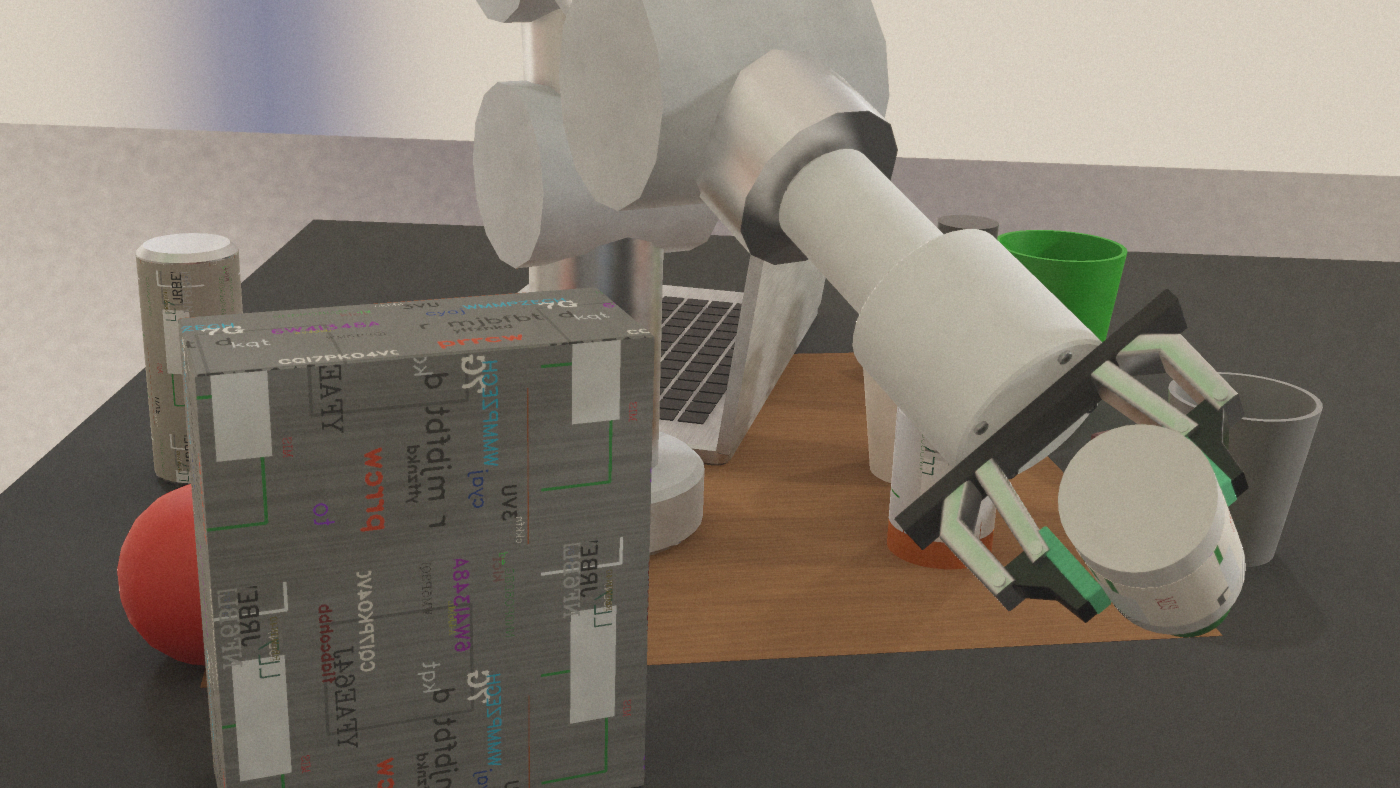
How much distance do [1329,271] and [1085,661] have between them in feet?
2.71

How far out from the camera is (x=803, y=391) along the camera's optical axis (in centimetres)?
107.3

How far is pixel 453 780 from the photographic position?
0.59 m

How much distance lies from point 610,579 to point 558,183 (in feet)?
0.76

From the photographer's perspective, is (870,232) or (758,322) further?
(758,322)

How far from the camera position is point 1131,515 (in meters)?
0.44

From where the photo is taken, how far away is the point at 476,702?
585 mm

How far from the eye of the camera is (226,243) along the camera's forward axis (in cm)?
86.5

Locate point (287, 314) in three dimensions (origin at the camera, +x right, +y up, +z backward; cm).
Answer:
(-14.8, 2.8, -57.3)

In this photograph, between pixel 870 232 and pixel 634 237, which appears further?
pixel 634 237

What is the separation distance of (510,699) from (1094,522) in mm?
242

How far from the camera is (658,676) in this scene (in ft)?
2.32

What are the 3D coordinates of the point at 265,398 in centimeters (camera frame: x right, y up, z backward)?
(-14.1, -0.1, -51.9)

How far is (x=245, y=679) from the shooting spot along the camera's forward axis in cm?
54.9

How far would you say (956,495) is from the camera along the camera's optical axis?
508mm

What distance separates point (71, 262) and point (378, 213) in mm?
851

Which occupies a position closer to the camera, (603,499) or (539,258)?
(603,499)

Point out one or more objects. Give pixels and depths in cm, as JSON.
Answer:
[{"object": "box", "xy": [424, 541], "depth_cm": 55.7}]
